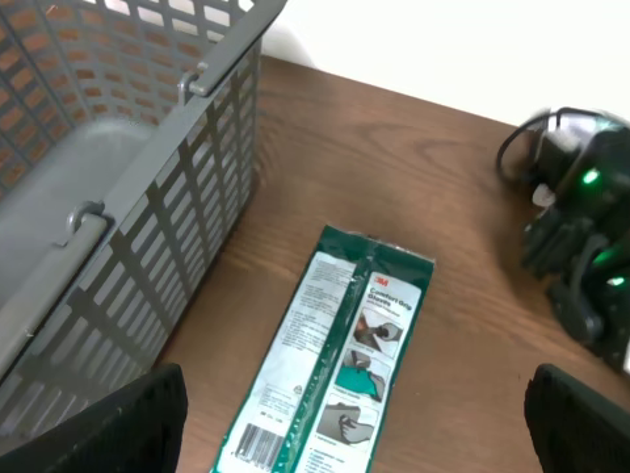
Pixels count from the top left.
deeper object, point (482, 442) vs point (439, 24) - point (439, 24)
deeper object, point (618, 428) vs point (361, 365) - point (361, 365)
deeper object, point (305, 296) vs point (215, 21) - point (305, 296)
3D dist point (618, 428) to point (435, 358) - 416 mm
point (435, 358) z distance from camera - 455 mm
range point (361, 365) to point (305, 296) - 97 mm
